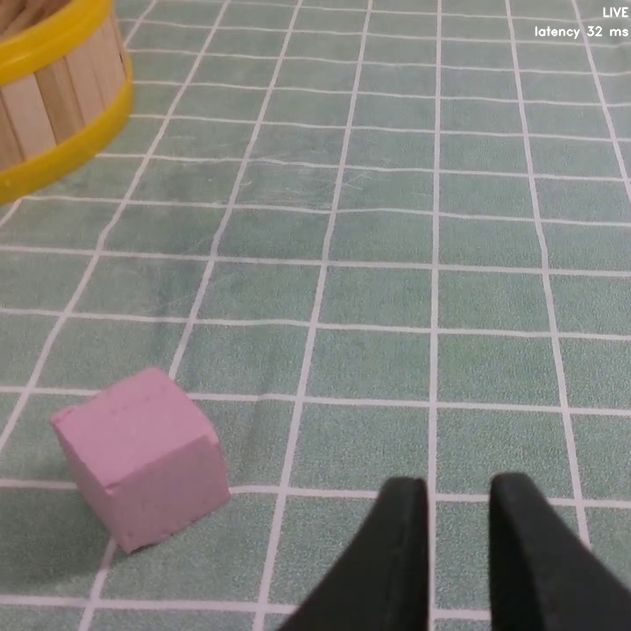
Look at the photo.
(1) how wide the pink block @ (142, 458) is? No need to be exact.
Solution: Roughly 4 centimetres.
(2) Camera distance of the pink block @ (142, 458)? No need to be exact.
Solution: Roughly 22 centimetres.
